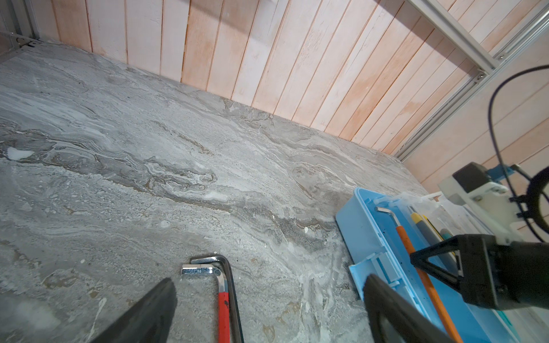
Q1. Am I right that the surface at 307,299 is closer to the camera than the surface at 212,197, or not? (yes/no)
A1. yes

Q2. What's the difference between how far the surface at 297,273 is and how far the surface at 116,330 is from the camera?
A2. 20.9 cm

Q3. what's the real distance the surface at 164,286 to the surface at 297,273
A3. 22.2 cm

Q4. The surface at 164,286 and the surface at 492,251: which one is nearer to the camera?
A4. the surface at 164,286

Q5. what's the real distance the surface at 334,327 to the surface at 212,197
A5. 23.2 cm

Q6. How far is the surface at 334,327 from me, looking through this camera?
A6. 24.4 cm

